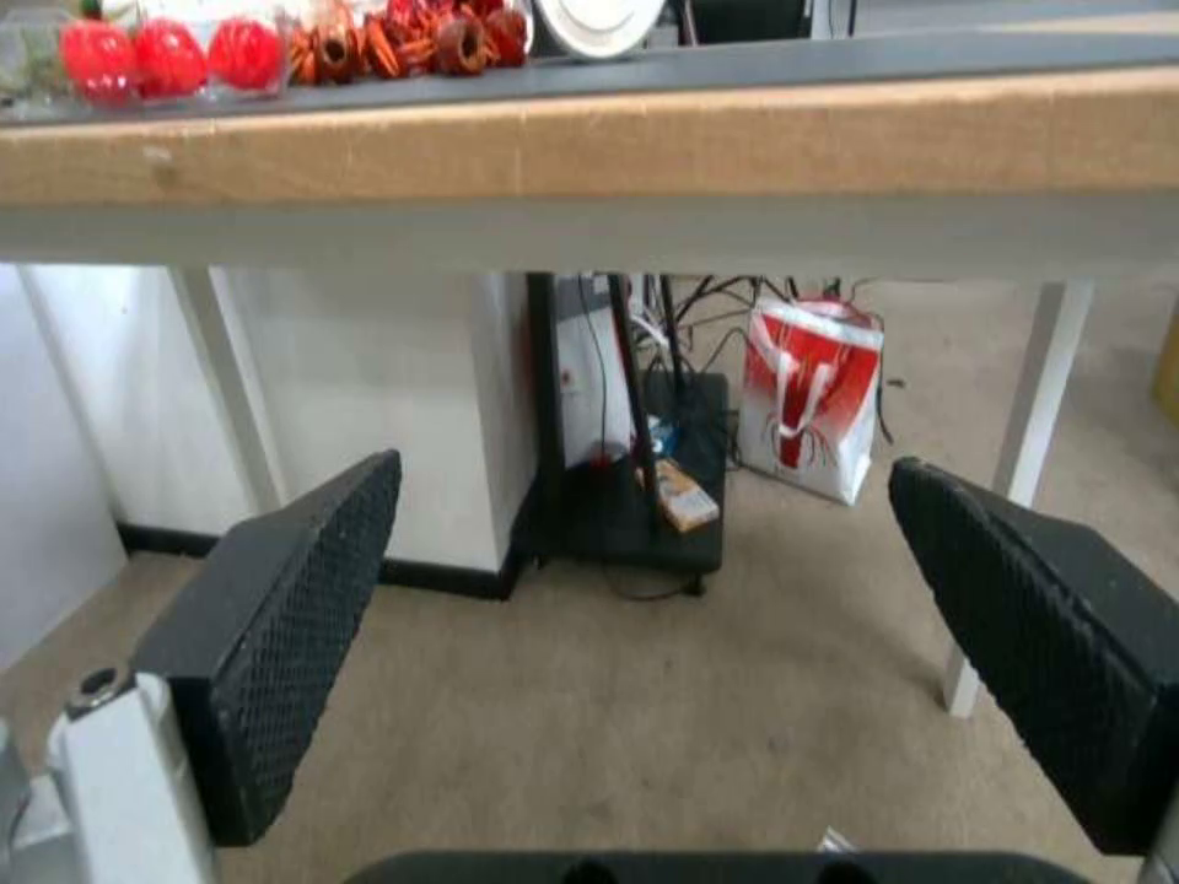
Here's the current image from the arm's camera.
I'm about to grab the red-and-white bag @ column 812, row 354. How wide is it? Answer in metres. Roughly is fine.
0.28 metres
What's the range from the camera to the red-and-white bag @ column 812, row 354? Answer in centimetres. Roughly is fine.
126 centimetres
